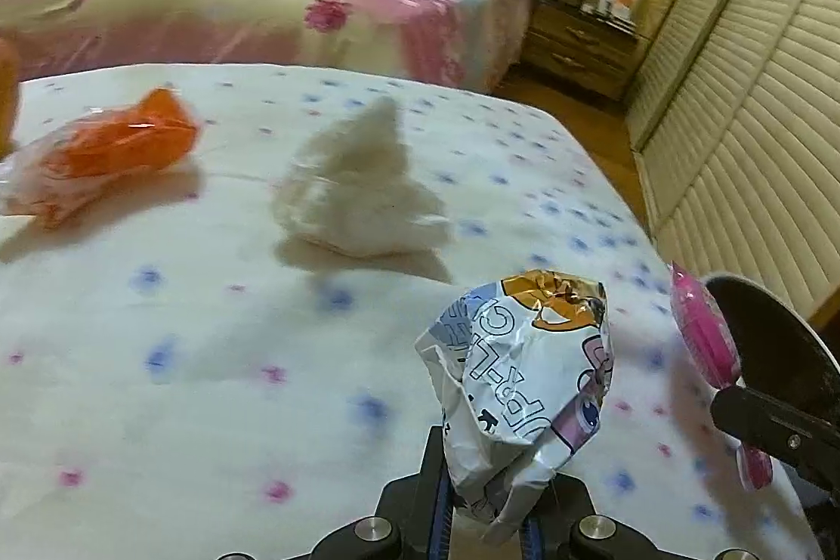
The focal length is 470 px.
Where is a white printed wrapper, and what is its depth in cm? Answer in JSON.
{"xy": [516, 357], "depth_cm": 9.3}
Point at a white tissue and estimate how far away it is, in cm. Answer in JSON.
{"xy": [348, 193], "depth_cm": 17.5}
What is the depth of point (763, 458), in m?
0.150
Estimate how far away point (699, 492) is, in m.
0.170
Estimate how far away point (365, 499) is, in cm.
12.8
